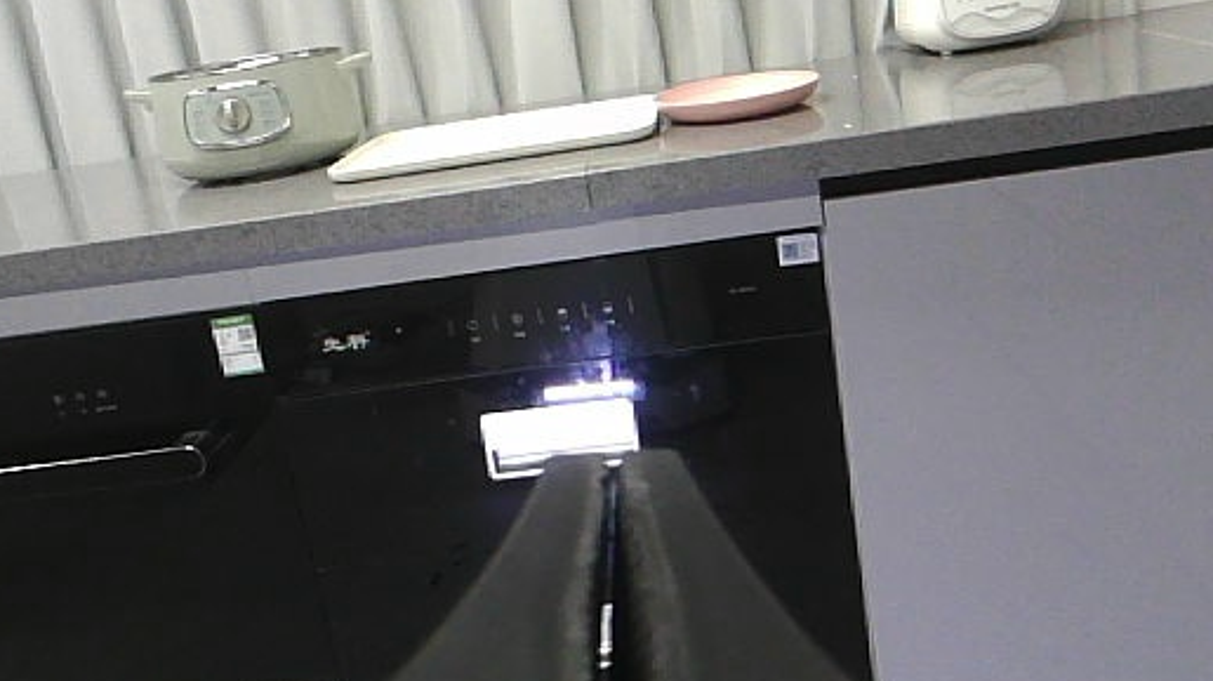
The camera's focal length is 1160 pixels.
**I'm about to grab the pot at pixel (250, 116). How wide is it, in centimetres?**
Around 14.0 centimetres

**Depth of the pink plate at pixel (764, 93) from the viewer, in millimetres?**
Around 1281 millimetres

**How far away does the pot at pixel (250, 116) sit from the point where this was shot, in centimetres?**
Around 137.5 centimetres

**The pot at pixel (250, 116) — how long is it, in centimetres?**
Around 24.3 centimetres

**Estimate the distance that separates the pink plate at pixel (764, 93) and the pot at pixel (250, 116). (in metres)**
Around 0.600 metres

